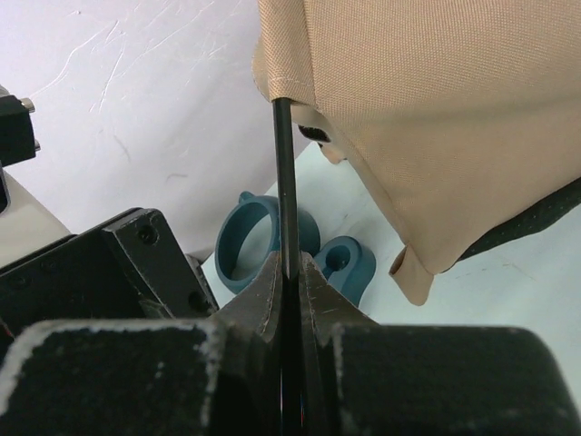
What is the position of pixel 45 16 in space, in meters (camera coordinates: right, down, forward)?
(-0.291, -0.238, 0.412)

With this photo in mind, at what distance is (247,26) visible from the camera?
0.519 meters

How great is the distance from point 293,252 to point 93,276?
77 millimetres

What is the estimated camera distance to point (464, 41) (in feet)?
0.358

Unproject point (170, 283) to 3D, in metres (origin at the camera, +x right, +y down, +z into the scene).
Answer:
(-0.049, 0.025, 0.138)

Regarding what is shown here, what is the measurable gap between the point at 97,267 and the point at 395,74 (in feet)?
0.416

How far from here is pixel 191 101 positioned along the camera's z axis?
54.0 cm

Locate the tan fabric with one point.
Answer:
[436, 109]

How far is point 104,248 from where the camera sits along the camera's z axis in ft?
0.445

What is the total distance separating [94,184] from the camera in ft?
1.765

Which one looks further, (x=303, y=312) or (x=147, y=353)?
(x=303, y=312)

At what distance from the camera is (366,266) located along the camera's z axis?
41.2 centimetres

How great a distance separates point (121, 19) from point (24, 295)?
1.479 feet

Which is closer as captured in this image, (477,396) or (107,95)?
(477,396)

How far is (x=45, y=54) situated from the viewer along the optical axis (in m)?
0.429

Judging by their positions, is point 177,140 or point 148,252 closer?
point 148,252

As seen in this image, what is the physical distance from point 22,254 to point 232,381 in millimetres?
121

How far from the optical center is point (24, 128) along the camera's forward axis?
11.7cm

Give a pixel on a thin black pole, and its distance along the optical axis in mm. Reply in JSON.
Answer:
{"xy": [287, 182], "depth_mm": 115}
